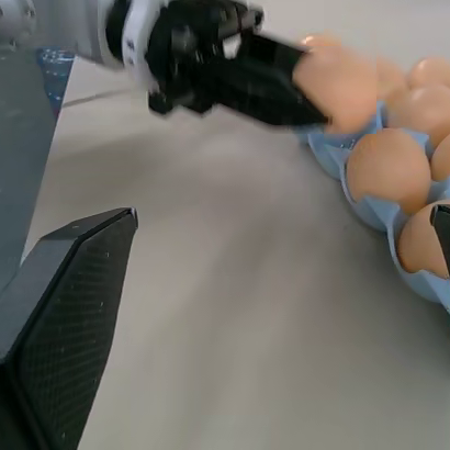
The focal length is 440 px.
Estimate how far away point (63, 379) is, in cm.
6.5
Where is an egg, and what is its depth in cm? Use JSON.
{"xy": [386, 164], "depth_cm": 20.8}
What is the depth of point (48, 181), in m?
0.248
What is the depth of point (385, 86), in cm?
29.4
